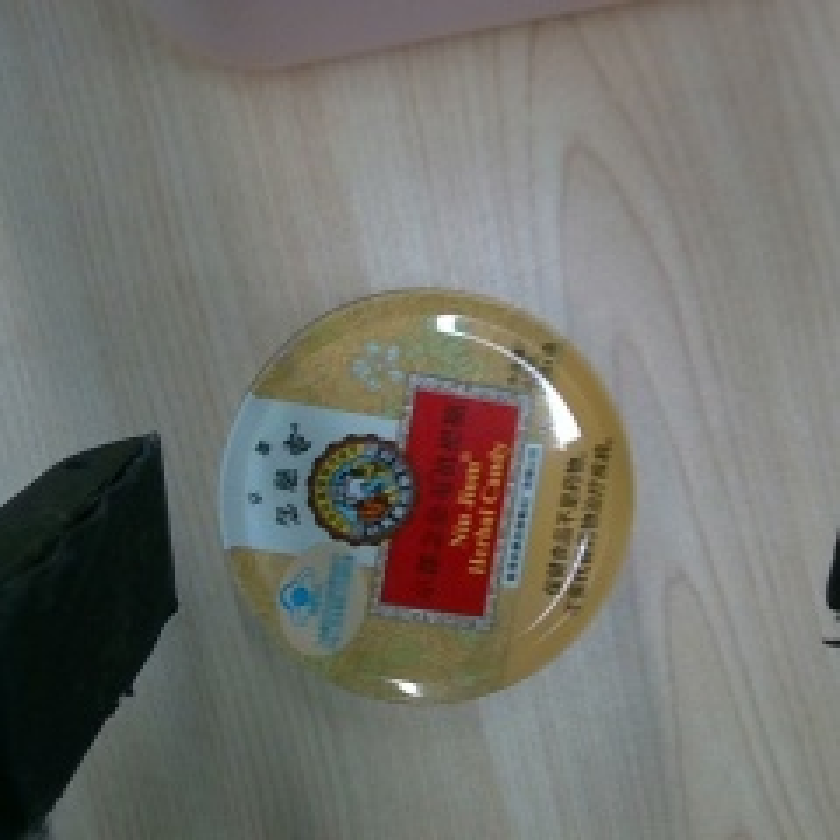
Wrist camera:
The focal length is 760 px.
Side to side, the width of the round golden candy tin is about 68 millimeters.
The camera sees the round golden candy tin at a depth of 126 millimeters.
The red label sits 126 millimeters from the camera.
